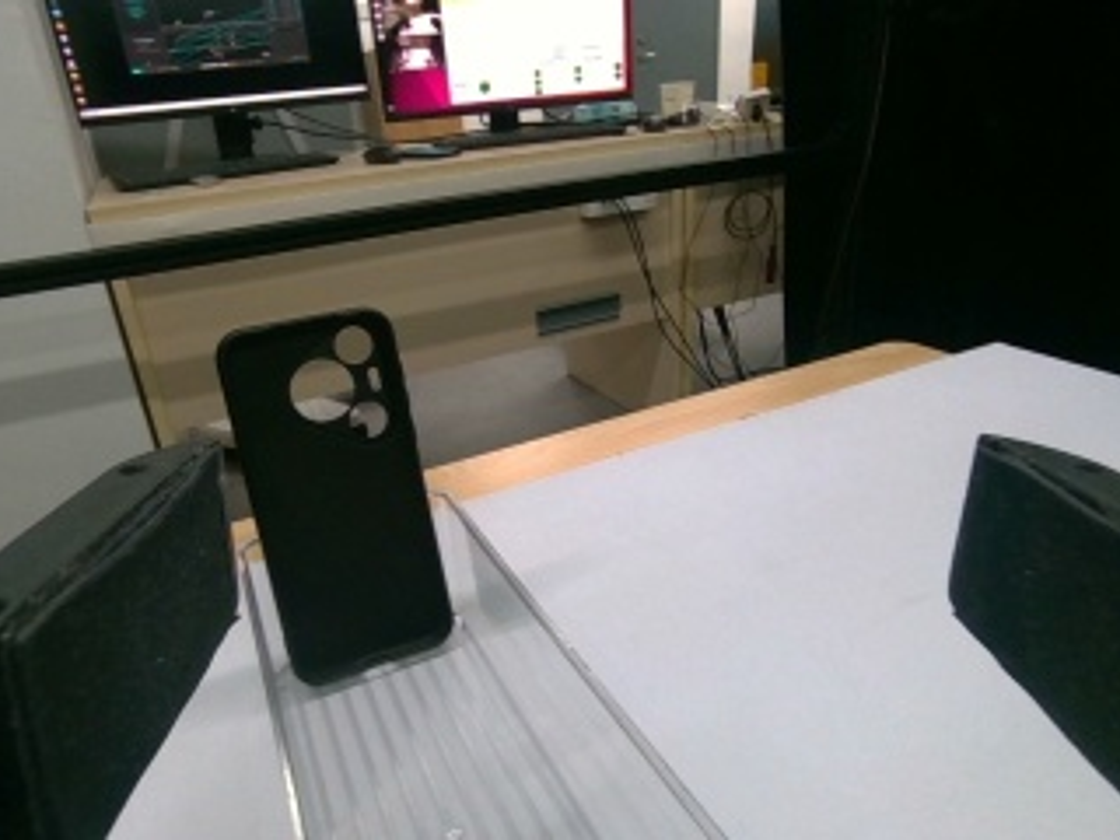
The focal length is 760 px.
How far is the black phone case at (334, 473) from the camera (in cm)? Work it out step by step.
True span: about 16.6 cm
Edge pixels: (298, 320), (379, 664)
Span in pixels = sqrt((379 - 298)^2 + (664 - 320)^2) = 353 px
Distance from the camera = focal length * true span / span in pixels = 760 * 16.6 / 353 = 35.7 cm
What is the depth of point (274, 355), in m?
0.335
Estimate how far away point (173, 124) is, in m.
1.865
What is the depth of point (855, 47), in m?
1.328
